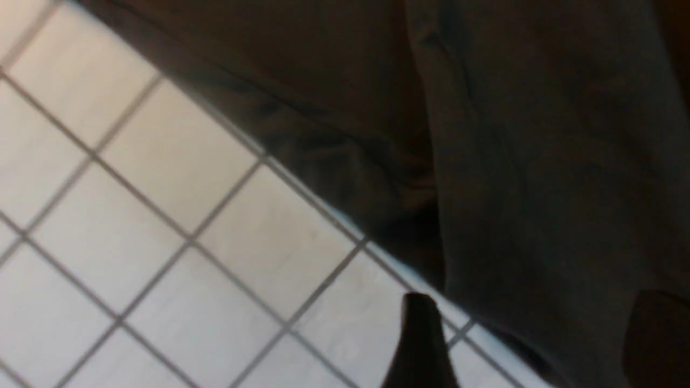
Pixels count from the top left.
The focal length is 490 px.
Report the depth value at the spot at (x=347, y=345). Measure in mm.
190 millimetres

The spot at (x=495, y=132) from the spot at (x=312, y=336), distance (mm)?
105 millimetres

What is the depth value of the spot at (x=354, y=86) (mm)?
185 millimetres

